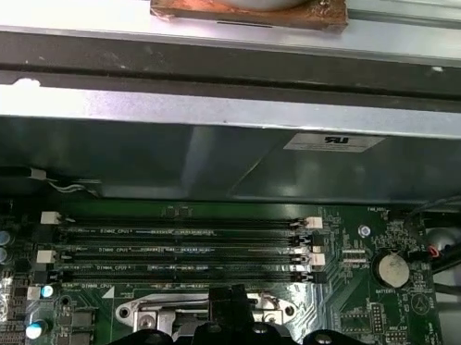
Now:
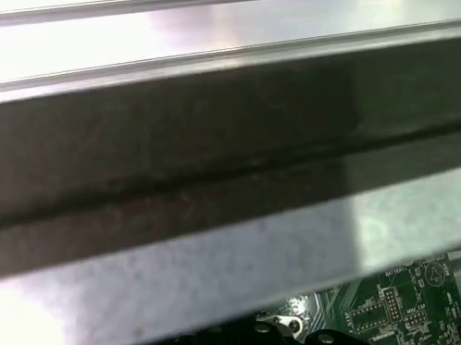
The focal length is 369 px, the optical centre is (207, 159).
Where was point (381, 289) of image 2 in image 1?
[370, 303]
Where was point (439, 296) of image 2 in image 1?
[421, 323]
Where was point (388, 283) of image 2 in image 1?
[376, 299]
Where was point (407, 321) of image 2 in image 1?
[388, 336]
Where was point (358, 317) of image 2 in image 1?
[345, 320]
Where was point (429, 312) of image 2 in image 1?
[410, 334]
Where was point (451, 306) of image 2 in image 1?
[431, 335]
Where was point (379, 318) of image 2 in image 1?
[363, 326]
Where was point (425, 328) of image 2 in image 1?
out of view
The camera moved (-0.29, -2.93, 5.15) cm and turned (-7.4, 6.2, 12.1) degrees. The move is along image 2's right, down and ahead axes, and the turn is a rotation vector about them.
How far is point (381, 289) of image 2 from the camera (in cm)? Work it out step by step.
Match in image 1: (370, 303)
Lens distortion: small
Corrected for the turn = (370, 303) rotated by (7.4, -6.2, -12.1) degrees = (339, 216)
Disparity in y = 216 - 289 = -73 px
Pixels from centre = 216 - 159 = 57 px
Depth = (focal length × move down - pixels from centre × move ahead) / disparity = (369 × (-2.93) - 57 × 5.15) / (-73) = (-1081.17 - 293.55) / (-73) = -1374.72 / (-73) = 18.8 cm
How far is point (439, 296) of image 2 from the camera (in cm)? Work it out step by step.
Match in image 1: (421, 323)
Lens distortion: small
Corrected for the turn = (421, 323) rotated by (7.4, -6.2, -12.1) degrees = (385, 223)
Disparity in y = 223 - 296 = -73 px
Pixels from centre = 223 - 159 = 64 px
Depth = (focal length × move down - pixels from centre × move ahead) / disparity = (369 × (-2.93) - 64 × 5.15) / (-73) = (-1081.17 - 329.6) / (-73) = -1410.77 / (-73) = 19.3 cm
